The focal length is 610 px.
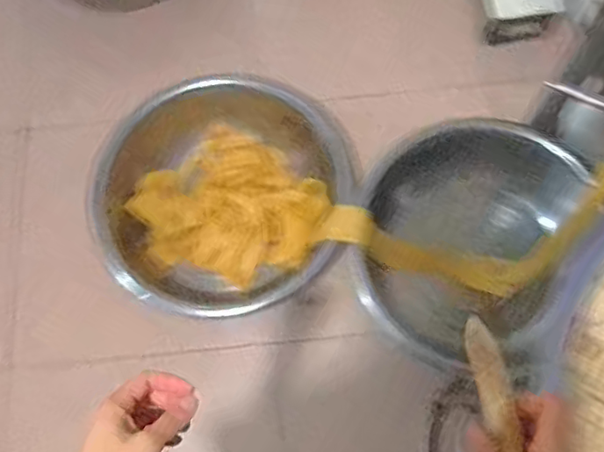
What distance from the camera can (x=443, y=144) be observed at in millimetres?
1271

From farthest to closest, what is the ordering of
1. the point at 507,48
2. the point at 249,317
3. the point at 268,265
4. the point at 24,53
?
the point at 24,53 > the point at 507,48 > the point at 268,265 > the point at 249,317

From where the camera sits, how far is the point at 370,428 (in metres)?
1.34

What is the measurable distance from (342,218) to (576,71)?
1.958 ft

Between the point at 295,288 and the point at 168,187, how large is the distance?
38.2 centimetres

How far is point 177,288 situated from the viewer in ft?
4.56

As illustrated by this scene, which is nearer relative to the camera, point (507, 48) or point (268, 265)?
point (268, 265)

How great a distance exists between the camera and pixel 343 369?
1.34 m

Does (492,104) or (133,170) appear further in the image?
(492,104)

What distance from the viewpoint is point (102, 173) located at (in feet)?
4.56

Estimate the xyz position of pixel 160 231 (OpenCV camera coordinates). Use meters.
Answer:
(-0.325, 0.012, 1.387)

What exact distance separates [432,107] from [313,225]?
0.57m

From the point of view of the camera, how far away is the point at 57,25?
5.878 ft

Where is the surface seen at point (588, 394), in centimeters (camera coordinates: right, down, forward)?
(24.8, 14.6, 52.4)

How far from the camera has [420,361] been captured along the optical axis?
1341 millimetres

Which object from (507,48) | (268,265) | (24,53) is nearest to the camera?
(268,265)

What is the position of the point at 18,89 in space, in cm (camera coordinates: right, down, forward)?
(-86.8, -41.7, 185.1)

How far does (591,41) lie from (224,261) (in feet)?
3.03

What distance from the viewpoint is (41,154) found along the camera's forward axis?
1.67 metres

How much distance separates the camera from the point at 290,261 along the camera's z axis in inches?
54.29

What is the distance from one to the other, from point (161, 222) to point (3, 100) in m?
0.82

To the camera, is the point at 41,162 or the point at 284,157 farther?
the point at 41,162

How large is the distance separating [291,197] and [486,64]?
665mm
